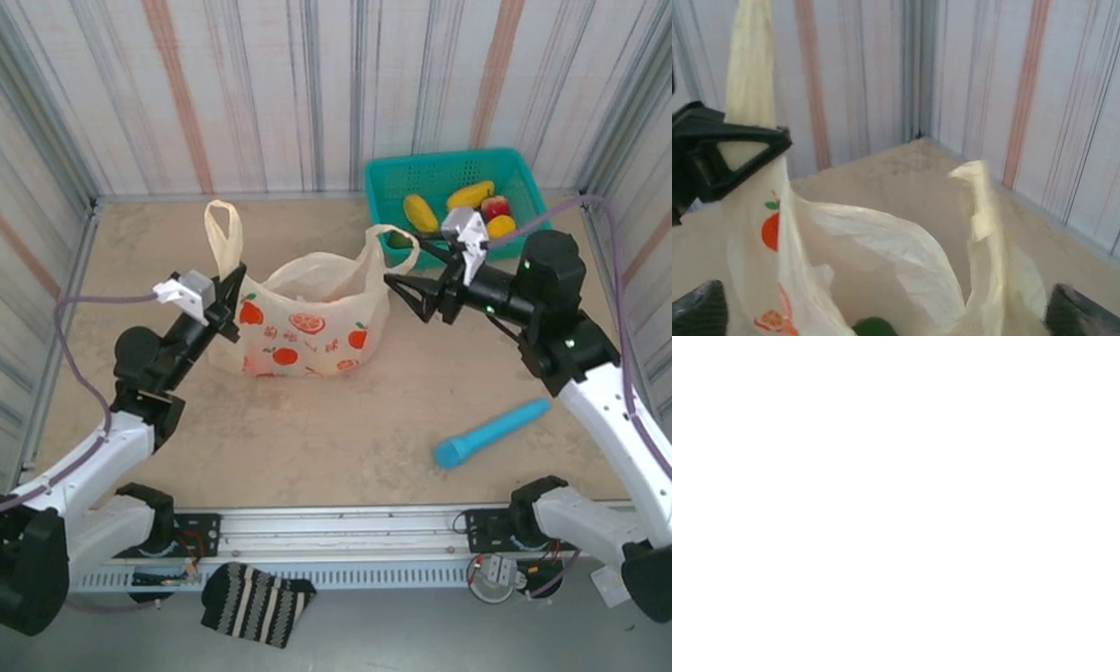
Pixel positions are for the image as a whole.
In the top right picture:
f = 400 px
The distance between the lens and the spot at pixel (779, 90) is 78.5 centimetres.
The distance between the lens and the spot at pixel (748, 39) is 25.7 centimetres.
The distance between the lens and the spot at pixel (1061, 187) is 69.3 centimetres.
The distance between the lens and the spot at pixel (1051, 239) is 65.2 centimetres.
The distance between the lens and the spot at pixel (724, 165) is 31.1 centimetres.
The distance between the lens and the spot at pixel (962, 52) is 81.0 centimetres.
